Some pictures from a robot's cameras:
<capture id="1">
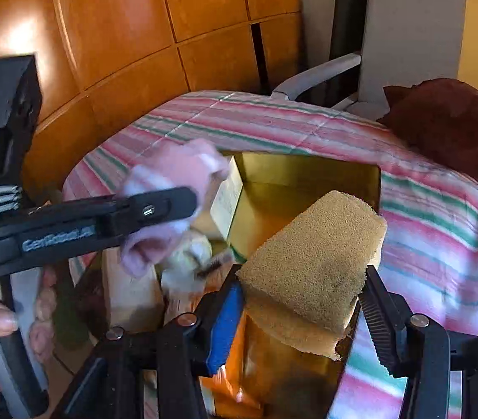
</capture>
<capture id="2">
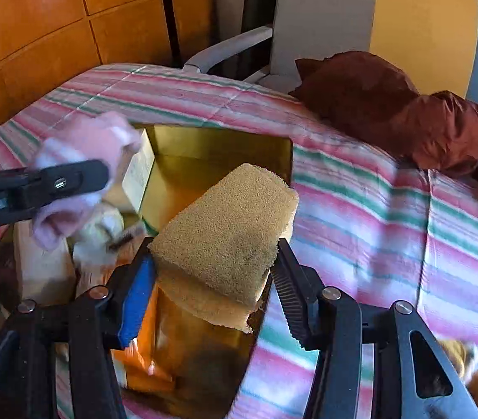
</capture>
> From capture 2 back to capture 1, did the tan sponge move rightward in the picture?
yes
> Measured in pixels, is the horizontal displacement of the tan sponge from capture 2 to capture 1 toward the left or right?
right
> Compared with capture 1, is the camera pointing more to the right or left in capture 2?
right
